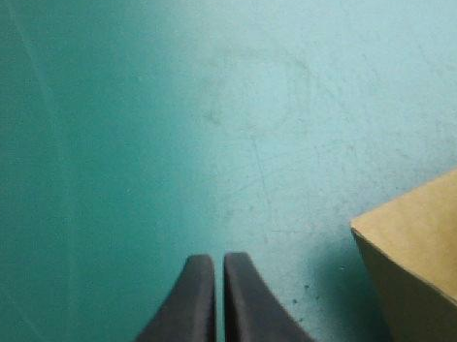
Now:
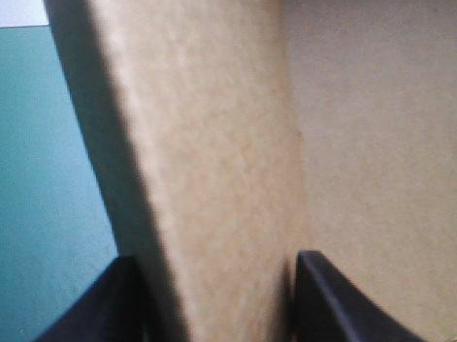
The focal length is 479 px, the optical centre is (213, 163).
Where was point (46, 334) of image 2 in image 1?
on the gripper
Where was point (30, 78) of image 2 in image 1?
out of view
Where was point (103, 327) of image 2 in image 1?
on the gripper
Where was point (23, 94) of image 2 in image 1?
out of view
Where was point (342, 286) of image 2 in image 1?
on the gripper
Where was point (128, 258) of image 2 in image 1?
on the gripper
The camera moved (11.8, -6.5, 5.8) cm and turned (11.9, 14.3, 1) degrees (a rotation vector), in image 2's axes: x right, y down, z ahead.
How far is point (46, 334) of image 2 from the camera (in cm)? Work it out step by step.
In image 1: it moves with the camera, so can't triangulate
Depth by eye ≈ 8.3 cm
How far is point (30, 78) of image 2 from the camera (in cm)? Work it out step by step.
In image 1: out of view, so can't triangulate
Depth by eye ≈ 42.3 cm
